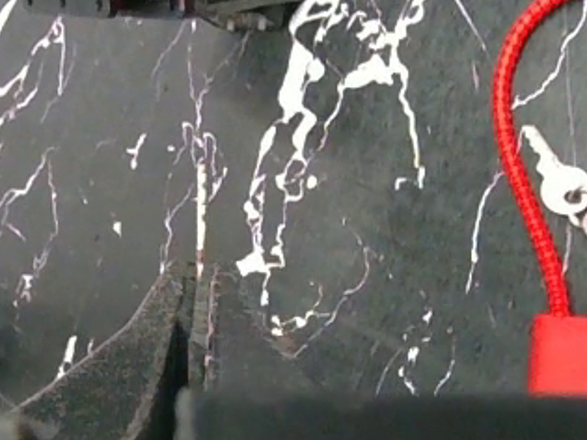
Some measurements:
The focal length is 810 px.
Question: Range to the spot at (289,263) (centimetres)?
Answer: roughly 30 centimetres

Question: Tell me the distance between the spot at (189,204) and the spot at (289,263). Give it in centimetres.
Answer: roughly 6 centimetres

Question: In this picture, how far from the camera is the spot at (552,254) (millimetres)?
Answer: roughly 248 millimetres

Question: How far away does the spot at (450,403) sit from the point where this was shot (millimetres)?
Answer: roughly 34 millimetres

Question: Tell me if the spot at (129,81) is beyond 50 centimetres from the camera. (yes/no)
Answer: no

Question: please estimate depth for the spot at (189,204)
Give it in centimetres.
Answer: roughly 33 centimetres

